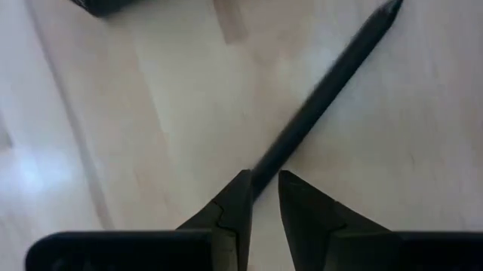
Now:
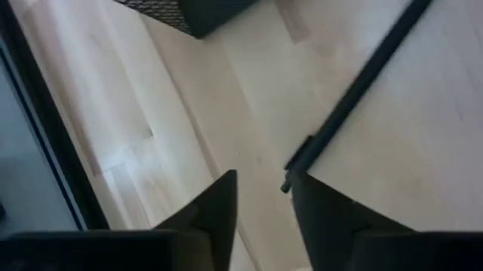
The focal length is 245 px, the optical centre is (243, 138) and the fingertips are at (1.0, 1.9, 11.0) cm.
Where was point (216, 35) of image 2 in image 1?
[122, 16]
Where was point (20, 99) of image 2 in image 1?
out of view
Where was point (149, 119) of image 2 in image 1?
[9, 123]
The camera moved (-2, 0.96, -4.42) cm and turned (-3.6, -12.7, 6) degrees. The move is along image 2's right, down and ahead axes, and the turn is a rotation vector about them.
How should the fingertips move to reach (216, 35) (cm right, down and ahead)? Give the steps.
Match in image 1: (122, 16)
Lens distortion: small
With the camera's turn undone = (122, 16) rotated by (3.6, 12.7, -6) degrees = (169, 18)
Parallax in x = 169 - 216 = -47 px
Pixels from centre = 169 - 243 = -74 px
Depth = (focal length · move right - pixels from centre · move ahead) / parallax = (245 · (-2) - (-74) · (-4.42)) / (-47) = (-490 - 327.08) / (-47) = -817.08 / (-47) = 17.4 cm
Right of the camera = (x - centre x) · depth / focal length = (216 - 243) · 17.4 / 245 = -1.9 cm
Down from the camera = (y - centre y) · depth / focal length = (35 - 138) · 17.4 / 245 = -7.3 cm
From the fingertips = (right, down, depth) - fingertips = (-1.9, -7.3, 17.4) - (1.0, 1.9, 11.0) = (-2.9, -9.2, 6.4) cm
Between the fingers? no
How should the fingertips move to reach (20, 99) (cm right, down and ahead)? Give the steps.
Match in image 1: out of view, so can't triangulate
Estimated depth ≈ 23.3 cm
Right of the camera ≈ -21.5 cm
Down from the camera ≈ -3.7 cm
From the fingertips = (right, down, depth) - fingertips = (-21.5, -3.7, 23.3) - (1.0, 1.9, 11.0) = (-22.5, -5.6, 12.3) cm
Between the fingers? no
